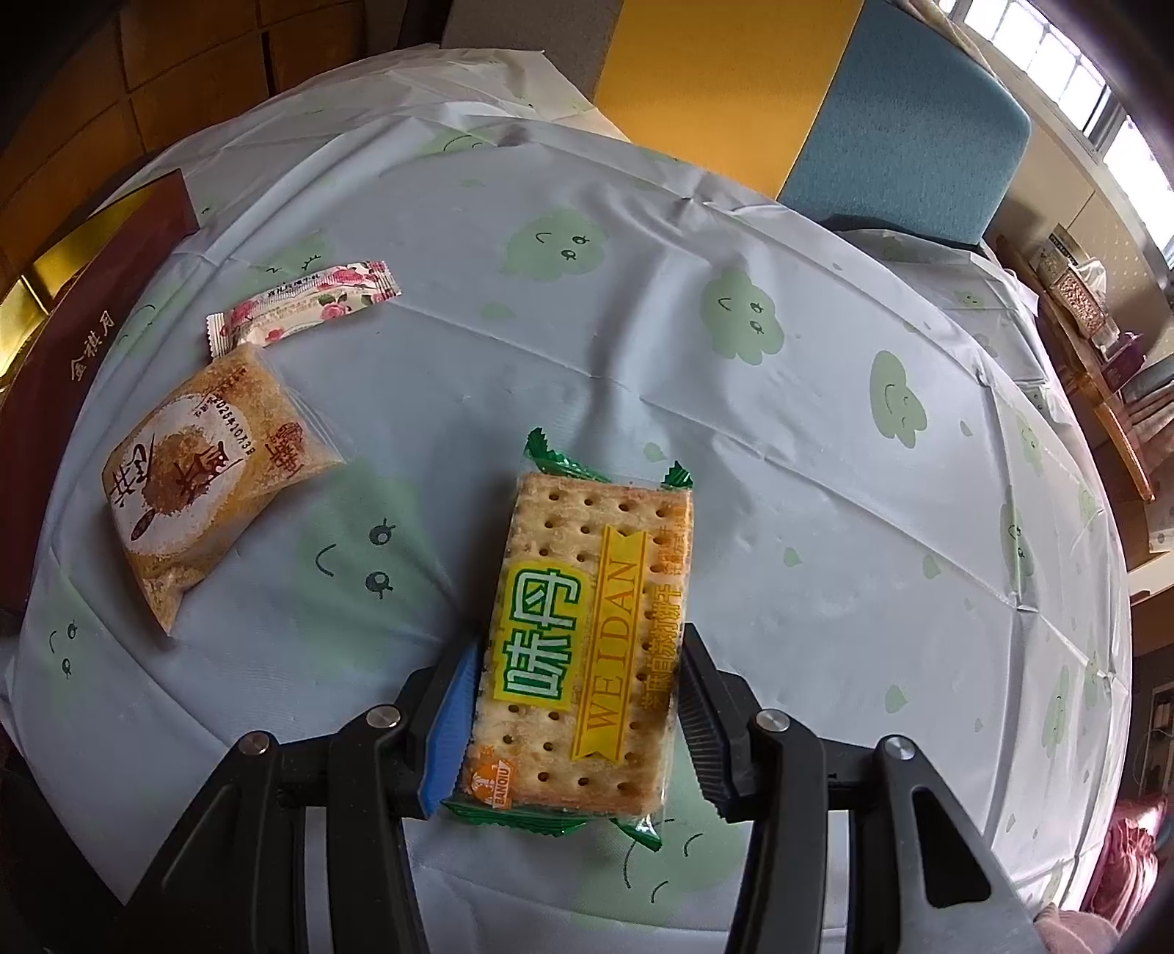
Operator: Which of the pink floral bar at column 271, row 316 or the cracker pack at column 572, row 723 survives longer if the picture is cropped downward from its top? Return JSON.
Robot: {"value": "the cracker pack"}
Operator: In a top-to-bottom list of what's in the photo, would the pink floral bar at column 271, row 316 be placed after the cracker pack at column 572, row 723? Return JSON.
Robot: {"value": "no"}
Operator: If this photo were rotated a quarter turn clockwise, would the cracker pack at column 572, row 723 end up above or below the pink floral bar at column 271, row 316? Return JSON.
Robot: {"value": "below"}
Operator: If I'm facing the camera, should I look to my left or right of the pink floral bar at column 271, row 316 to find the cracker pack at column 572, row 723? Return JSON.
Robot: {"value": "left"}
